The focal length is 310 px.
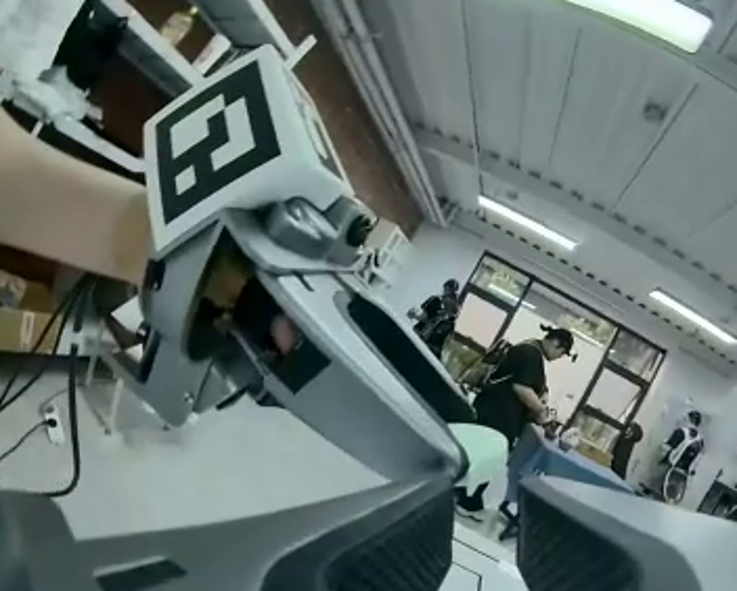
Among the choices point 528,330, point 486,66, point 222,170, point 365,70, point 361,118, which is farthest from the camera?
point 528,330

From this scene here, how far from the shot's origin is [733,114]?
81.6cm

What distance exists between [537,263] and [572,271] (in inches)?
22.01

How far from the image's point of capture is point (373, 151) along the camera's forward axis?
11.482 feet

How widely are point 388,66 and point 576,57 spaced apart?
6.020 feet

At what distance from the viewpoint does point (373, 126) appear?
10.755 feet

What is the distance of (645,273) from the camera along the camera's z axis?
2707 millimetres

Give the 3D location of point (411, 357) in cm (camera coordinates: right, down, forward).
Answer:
(2.3, 3.4, 17.2)

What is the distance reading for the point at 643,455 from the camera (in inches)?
116.61

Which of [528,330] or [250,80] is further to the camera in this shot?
[528,330]

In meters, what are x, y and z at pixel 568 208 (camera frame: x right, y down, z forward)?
(1.873, -0.904, 2.601)

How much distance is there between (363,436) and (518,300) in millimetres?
4709

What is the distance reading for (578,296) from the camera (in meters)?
3.900

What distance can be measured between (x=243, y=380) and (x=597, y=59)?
88.71 inches

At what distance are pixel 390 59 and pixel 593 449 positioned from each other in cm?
377.4

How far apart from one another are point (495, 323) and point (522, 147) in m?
2.652

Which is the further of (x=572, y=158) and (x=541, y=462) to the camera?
(x=572, y=158)

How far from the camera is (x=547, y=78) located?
66.45 inches

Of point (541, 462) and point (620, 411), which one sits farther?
point (620, 411)

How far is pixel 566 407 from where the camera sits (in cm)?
377.5

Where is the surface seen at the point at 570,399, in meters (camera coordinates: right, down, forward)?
(2.850, 1.531, 3.769)

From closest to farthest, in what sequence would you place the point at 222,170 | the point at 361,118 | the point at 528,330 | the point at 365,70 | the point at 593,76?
the point at 222,170 → the point at 593,76 → the point at 365,70 → the point at 361,118 → the point at 528,330

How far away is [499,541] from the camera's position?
1610 millimetres
